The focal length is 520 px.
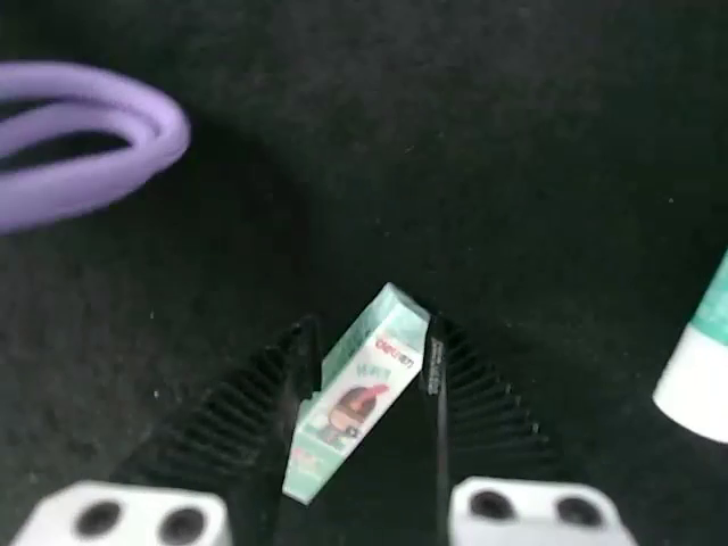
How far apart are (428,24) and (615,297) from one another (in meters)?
0.078

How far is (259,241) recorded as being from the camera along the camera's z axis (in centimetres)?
14.1

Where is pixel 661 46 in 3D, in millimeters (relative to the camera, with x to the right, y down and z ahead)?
(64, -46, 109)

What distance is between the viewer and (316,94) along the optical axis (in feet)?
0.414

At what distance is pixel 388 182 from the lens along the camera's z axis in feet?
0.423

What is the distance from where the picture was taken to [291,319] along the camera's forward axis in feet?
0.478

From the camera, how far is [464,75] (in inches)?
4.65

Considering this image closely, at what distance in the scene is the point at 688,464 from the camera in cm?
13.6

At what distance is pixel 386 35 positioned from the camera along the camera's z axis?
11.9 cm

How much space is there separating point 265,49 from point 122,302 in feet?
0.281

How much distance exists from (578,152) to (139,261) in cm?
12.1

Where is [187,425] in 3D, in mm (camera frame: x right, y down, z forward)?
(-31, 30, 96)

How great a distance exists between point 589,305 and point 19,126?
0.149 meters

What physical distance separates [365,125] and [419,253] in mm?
35

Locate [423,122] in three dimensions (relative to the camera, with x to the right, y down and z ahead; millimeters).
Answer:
(16, -34, 123)

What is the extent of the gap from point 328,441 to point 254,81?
97 mm

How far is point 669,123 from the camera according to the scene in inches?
4.45

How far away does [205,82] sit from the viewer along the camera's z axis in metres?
0.130
